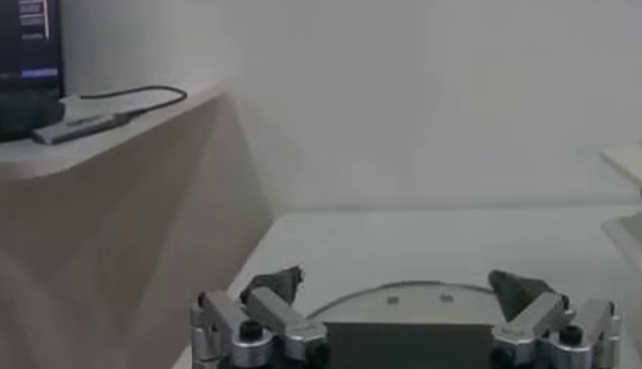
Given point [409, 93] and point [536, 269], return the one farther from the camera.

point [409, 93]

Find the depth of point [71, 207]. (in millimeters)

870 millimetres

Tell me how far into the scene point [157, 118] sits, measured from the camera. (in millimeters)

550 millimetres

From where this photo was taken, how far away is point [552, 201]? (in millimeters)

666 millimetres

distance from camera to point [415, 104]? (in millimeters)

672 millimetres

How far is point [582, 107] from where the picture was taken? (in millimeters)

618 millimetres

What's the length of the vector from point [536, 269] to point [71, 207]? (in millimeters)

745 millimetres

